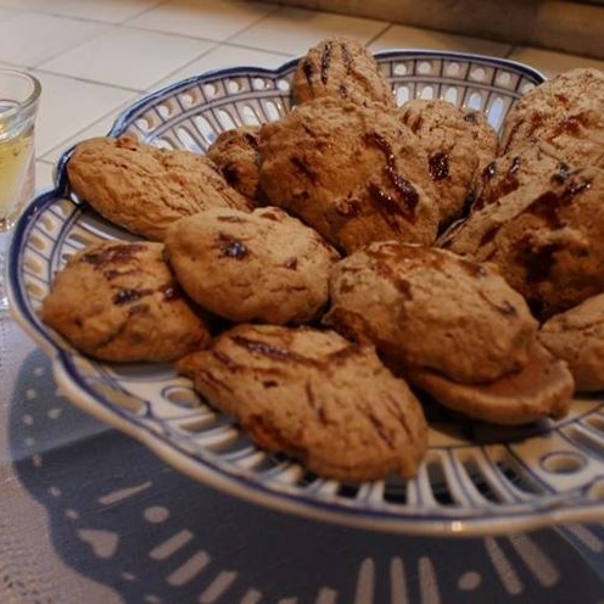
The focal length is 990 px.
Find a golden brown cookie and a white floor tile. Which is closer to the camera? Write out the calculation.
Golden brown cookie: pixel (313, 401), depth ≈ 29.5 cm
White floor tile: pixel (128, 57), depth ≈ 66.2 cm
Depths: 29.5 < 66.2
Closer: golden brown cookie
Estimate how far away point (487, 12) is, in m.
0.666
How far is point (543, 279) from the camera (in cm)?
32.9
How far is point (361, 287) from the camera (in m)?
0.319
